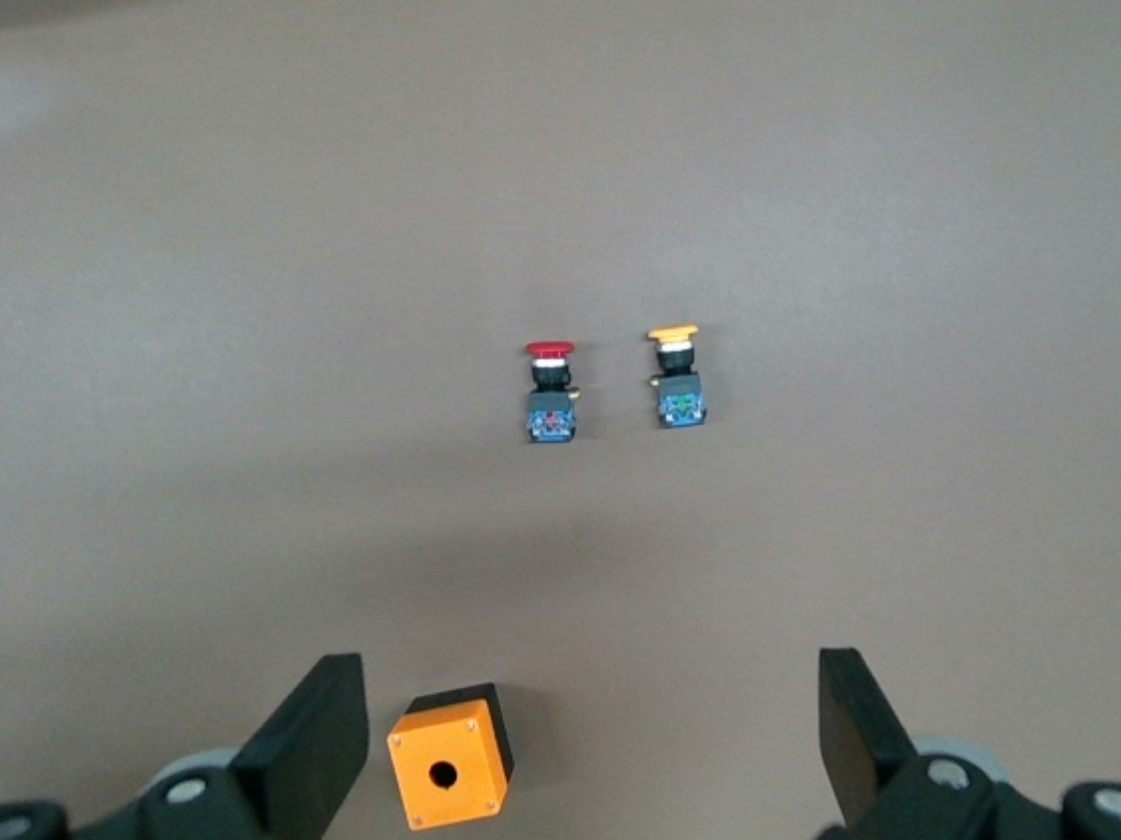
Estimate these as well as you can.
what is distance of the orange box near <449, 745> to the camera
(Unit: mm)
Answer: Its depth is about 578 millimeters.
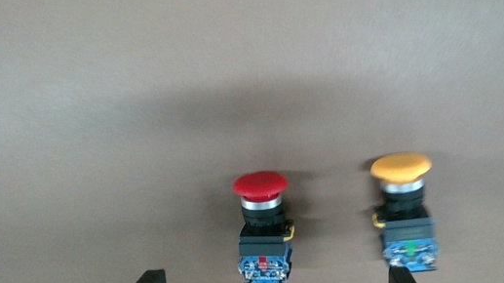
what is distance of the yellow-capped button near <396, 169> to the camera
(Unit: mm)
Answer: Its depth is about 245 millimeters.
